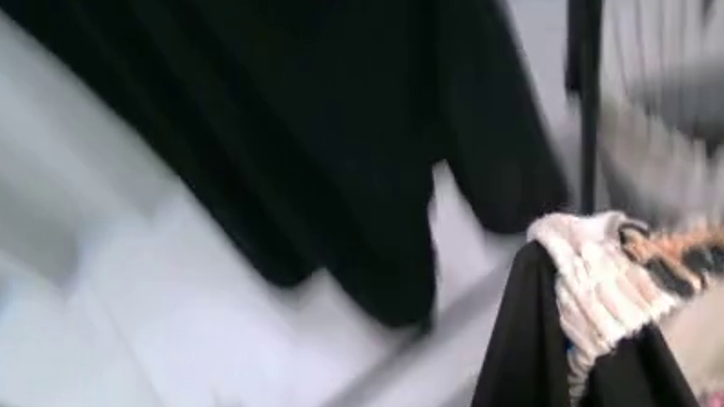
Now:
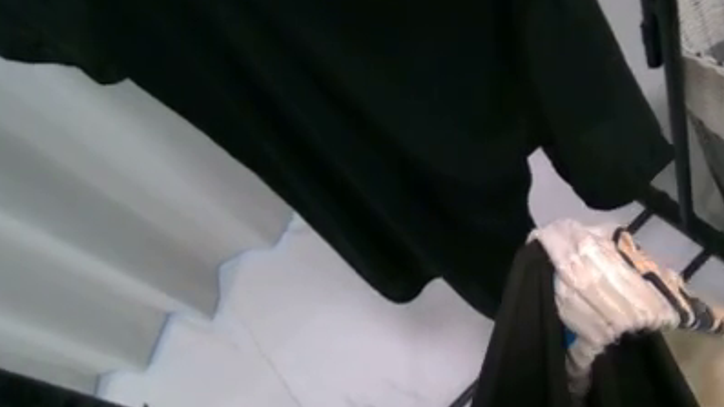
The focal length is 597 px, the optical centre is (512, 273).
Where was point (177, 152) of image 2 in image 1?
[46, 99]
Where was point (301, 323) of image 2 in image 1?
[170, 306]
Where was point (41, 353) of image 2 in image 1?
out of view
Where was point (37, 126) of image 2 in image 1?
out of view
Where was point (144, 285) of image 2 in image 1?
out of view
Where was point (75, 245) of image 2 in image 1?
out of view
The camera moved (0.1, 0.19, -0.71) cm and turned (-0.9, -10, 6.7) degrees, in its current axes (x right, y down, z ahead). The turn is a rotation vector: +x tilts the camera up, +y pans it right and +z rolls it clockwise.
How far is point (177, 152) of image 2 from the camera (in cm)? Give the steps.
Match in image 1: (46, 99)
Lens distortion: too large to triangulate
Estimated depth ~ 112.1 cm
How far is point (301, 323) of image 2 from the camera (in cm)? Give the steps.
Match in image 1: (170, 306)
Lens distortion: small
Without the rotation = (170, 306) rotated by (0.9, 10, -6.7) degrees = (302, 325)
Disparity in y = 325 - 323 = 2 px, too small to triangulate
Estimated depth ~ 126.3 cm
